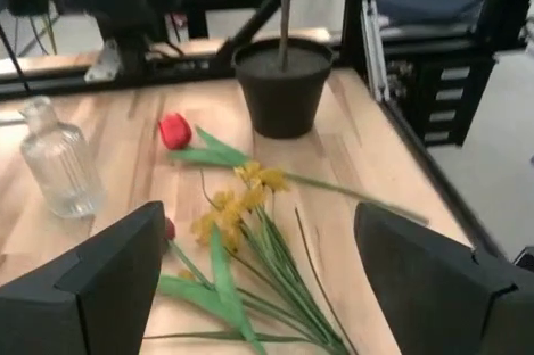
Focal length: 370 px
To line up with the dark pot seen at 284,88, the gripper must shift right.
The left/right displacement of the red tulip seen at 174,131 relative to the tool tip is 8 cm to the left.
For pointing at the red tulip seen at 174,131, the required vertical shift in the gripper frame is down.
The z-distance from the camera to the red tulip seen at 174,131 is 46 cm.
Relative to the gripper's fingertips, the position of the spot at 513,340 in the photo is lower.
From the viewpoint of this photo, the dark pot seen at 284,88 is 42 cm away.
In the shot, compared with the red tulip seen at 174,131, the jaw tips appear lower.
